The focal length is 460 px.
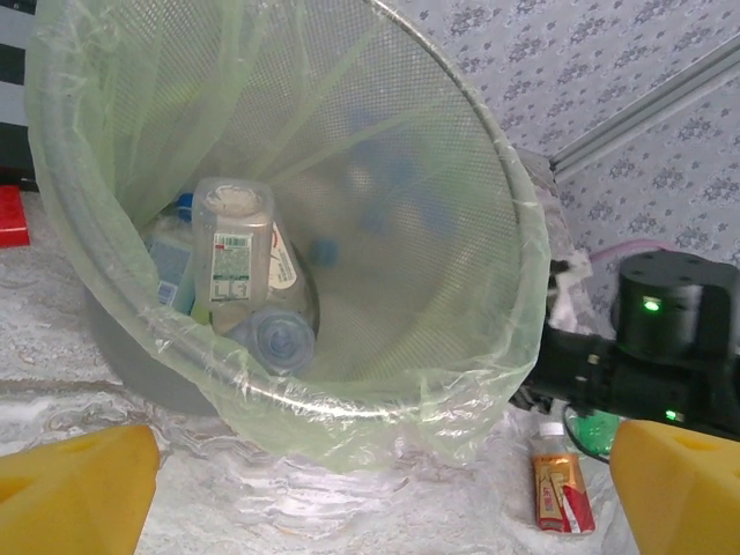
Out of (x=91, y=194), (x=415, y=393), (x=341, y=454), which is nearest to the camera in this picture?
(x=91, y=194)

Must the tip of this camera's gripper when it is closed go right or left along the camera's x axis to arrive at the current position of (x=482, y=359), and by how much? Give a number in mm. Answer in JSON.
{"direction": "right", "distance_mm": 52}

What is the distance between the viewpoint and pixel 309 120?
367 mm

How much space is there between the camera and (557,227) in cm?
84.8

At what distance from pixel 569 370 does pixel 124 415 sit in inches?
14.32

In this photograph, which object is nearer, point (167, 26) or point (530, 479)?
point (167, 26)

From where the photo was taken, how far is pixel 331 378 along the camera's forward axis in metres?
0.377

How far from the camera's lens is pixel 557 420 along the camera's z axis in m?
0.665

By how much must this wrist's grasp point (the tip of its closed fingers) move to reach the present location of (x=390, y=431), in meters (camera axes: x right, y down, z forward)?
(0.005, 0.031, 0.103)

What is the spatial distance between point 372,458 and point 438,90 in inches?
9.67

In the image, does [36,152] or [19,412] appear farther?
[19,412]

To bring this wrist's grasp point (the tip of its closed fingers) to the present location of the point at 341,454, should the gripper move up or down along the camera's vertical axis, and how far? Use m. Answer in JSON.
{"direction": "down", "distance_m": 0.053}

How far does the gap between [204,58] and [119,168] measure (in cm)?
10.0

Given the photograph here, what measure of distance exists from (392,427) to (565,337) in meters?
0.214

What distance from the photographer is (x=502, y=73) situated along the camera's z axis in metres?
0.698

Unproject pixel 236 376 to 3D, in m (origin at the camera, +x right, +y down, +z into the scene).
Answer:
(-0.050, 0.035, 0.162)

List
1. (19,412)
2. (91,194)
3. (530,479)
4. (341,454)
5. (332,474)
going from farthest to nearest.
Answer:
(530,479) → (332,474) → (19,412) → (341,454) → (91,194)

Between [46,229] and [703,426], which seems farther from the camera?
[46,229]

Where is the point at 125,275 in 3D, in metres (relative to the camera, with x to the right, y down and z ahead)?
(-0.085, -0.001, 0.153)

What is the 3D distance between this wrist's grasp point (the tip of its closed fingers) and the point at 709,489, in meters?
0.055

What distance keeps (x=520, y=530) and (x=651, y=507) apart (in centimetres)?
57.0

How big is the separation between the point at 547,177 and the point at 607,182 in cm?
11.5

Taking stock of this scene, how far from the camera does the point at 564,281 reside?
411 mm

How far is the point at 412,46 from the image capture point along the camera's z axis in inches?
12.07

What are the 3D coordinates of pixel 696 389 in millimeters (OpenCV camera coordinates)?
(210, 73, 294)

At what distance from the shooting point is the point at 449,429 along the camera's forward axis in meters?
0.204

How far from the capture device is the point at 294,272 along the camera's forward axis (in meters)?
0.450
